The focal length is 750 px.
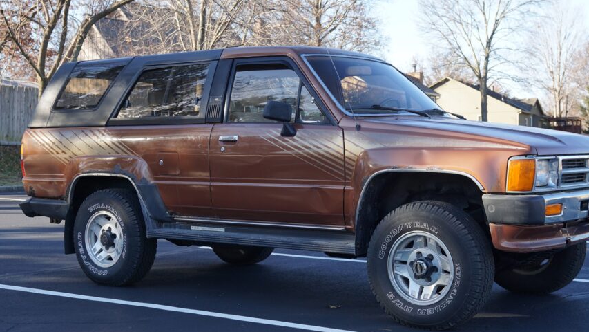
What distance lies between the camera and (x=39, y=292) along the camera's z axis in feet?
21.8

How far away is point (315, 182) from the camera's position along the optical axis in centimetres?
578

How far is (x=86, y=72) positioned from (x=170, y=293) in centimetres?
236

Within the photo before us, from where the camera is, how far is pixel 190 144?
6405 mm

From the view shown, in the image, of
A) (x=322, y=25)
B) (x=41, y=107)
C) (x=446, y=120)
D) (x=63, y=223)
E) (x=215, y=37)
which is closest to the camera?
(x=446, y=120)

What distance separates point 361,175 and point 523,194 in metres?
1.17

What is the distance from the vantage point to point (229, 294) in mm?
6660

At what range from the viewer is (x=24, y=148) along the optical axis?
7.40 m

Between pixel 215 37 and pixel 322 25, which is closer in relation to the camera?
pixel 215 37

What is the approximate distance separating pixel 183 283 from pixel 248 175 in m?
1.65

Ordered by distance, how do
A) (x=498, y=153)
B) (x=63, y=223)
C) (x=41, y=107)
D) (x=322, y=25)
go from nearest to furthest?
(x=498, y=153)
(x=41, y=107)
(x=63, y=223)
(x=322, y=25)

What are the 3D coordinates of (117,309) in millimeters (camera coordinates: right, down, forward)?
(-1420, 1146, 6015)

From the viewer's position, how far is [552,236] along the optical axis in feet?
16.8

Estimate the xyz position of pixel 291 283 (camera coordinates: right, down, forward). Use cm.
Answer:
(-3, 112, 717)

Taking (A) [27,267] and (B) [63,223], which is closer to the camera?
(A) [27,267]

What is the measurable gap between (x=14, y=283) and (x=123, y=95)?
2037 mm

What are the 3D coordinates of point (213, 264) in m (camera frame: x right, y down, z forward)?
(-0.89, 1.08, 8.29)

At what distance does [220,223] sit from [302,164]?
101 centimetres

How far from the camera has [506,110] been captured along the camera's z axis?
69054mm

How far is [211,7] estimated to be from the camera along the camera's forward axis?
1180 inches

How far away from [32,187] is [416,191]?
3.87m

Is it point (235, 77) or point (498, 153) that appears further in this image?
point (235, 77)

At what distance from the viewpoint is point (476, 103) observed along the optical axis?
227 feet
